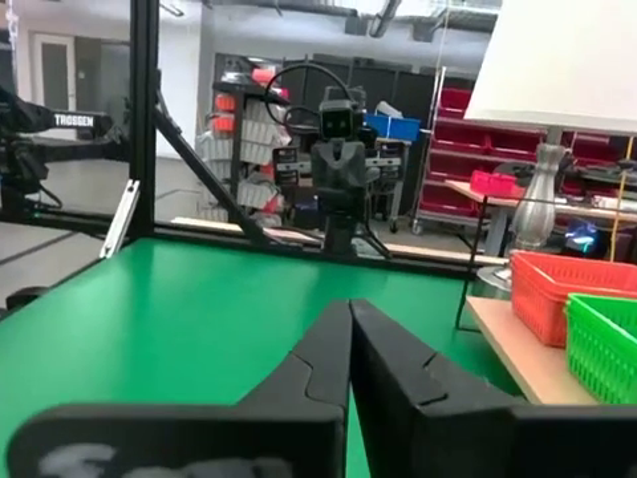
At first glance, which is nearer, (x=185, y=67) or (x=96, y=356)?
(x=96, y=356)

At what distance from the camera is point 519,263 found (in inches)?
19.11

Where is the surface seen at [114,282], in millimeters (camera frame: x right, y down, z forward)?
(-277, 59, 572)

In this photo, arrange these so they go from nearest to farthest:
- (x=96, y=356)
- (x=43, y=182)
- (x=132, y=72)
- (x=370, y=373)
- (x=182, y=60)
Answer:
1. (x=370, y=373)
2. (x=96, y=356)
3. (x=132, y=72)
4. (x=43, y=182)
5. (x=182, y=60)

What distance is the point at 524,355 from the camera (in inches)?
16.46

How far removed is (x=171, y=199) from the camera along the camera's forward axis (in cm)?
308.8

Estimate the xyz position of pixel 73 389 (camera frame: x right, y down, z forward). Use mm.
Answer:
(-208, 128, 353)

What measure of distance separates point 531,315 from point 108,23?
4779mm

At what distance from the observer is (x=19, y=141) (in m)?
0.712

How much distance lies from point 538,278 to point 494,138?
390.5 centimetres

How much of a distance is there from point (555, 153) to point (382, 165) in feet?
0.781

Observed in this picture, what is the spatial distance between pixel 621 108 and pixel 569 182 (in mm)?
2899

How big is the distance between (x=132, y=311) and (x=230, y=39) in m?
4.598

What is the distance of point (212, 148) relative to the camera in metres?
2.670

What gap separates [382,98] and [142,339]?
13.089 ft

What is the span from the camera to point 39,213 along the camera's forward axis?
0.776 metres

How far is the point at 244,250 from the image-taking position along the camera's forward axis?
769 millimetres

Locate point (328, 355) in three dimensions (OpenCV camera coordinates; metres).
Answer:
(0.002, 0.020, 0.073)

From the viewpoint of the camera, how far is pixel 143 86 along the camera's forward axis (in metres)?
0.693

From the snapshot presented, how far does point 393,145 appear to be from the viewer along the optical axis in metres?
0.604

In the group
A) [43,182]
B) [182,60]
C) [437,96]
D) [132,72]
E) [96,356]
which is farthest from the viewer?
[182,60]

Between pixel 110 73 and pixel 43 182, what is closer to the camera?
pixel 43 182

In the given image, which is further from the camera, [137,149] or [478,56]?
[478,56]
